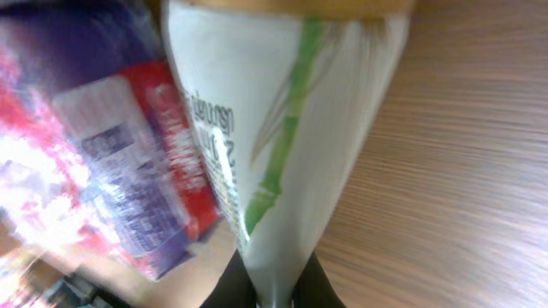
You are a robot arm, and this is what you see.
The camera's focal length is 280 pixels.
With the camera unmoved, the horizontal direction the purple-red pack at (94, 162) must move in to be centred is right.
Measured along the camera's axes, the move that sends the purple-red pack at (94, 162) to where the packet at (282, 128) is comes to 6.8 cm to the right, 1.1 cm up and 2.1 cm back.
